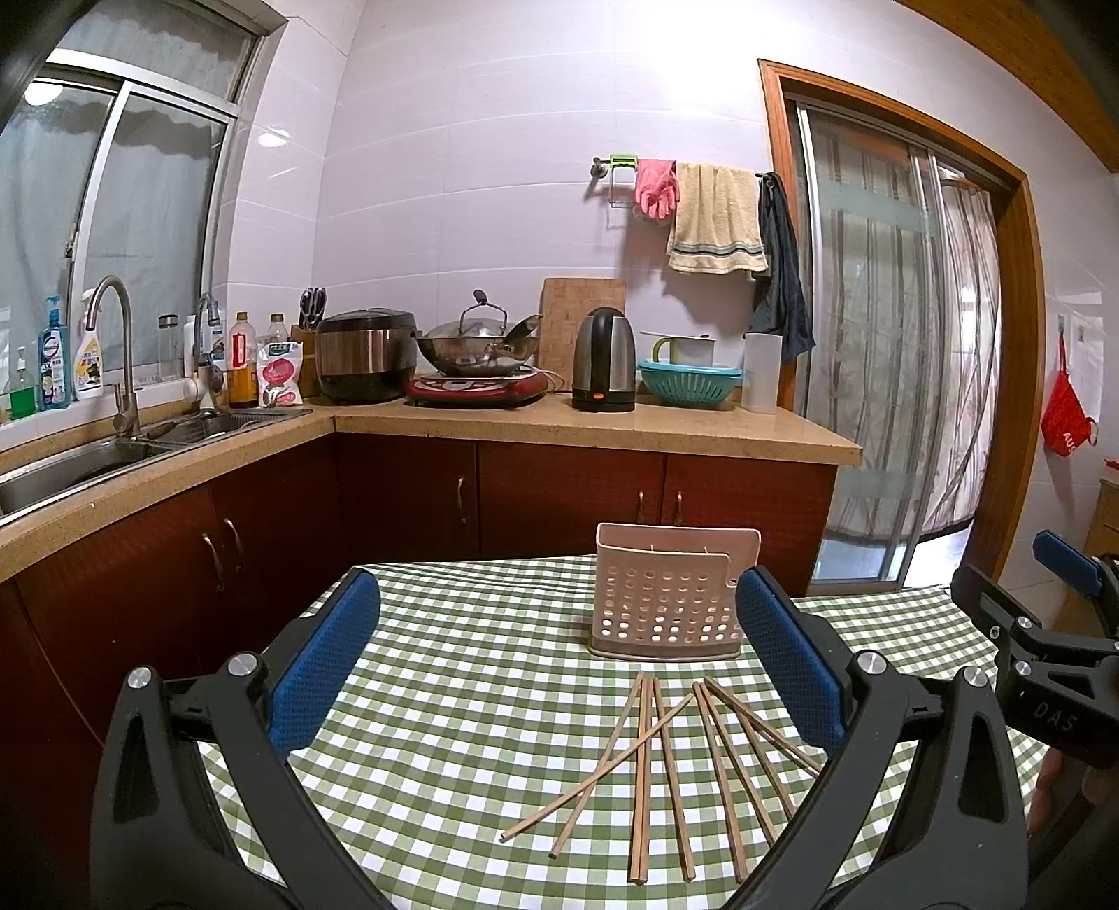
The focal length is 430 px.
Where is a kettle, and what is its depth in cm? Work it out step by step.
Position in the image: (603, 377)
Opposite edges: (574, 359), (635, 359)
Size in the image = 635 - 574 = 61 px
Physical size ≈ 13.8 cm
Depth = focal length * physical size / size in the image = 430 * 13.8 / 61 = 97.3 cm
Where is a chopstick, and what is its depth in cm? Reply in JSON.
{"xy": [585, 797], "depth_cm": 26.4}
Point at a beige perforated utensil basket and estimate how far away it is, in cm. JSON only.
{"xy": [662, 582], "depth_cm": 41.6}
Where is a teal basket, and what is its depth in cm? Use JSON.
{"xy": [693, 386], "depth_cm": 101.6}
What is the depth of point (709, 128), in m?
1.058
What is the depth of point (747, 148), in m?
1.053
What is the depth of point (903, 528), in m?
1.377
